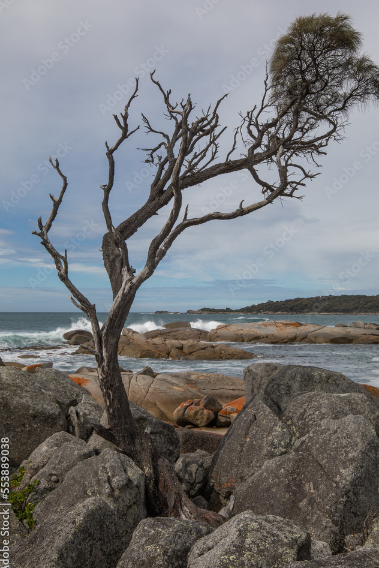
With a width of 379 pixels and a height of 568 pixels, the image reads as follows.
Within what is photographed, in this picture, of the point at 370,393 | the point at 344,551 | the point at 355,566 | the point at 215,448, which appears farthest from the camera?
the point at 370,393

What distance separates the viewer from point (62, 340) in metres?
44.9

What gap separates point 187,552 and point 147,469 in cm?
245

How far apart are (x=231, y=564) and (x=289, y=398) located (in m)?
4.62

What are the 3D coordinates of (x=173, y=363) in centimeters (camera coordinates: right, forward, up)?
(-120, 2861, -600)

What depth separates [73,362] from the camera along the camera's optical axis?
26994mm

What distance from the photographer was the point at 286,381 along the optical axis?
7.30 metres

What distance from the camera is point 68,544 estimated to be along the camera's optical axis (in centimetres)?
337

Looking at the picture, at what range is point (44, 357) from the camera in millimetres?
29669

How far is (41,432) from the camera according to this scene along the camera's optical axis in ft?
22.6

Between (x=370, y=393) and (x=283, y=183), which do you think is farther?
(x=370, y=393)

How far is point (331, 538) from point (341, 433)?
1.16m

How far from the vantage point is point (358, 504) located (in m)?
4.38

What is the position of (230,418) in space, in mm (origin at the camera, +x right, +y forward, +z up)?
(1242, 11413, -4057)

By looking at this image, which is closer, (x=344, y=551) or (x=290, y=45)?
(x=344, y=551)

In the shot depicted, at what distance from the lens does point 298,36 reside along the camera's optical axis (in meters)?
8.45

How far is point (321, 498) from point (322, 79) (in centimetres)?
863

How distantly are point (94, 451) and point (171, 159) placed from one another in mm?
5349

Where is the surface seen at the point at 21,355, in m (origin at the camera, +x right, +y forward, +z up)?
(-13.23, 29.77, -5.61)

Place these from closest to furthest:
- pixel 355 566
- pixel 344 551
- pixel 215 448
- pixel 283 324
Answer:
pixel 355 566
pixel 344 551
pixel 215 448
pixel 283 324

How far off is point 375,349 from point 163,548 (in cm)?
3789

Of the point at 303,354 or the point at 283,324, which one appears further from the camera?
the point at 283,324

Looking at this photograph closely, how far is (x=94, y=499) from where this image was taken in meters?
3.74
